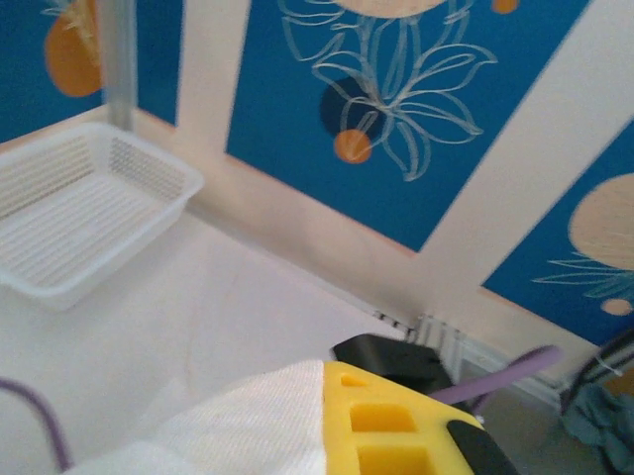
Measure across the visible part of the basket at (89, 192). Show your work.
Actual size ~ 25.6 cm
Edges: (31, 142), (126, 260)
Apparent size = sqrt((126 - 31)**2 + (260 - 142)**2) = 151 px
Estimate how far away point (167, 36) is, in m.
0.659
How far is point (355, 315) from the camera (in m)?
0.727
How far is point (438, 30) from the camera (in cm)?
50.4
